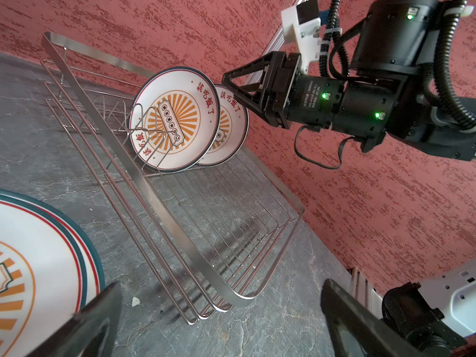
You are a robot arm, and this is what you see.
How far ahead of your fingertips is the sunburst plate at 0,262, counting only the way the gripper faces?
Approx. 0.057 m
Is the sunburst plate at 0,262 leftward or rightward of the gripper?
Left
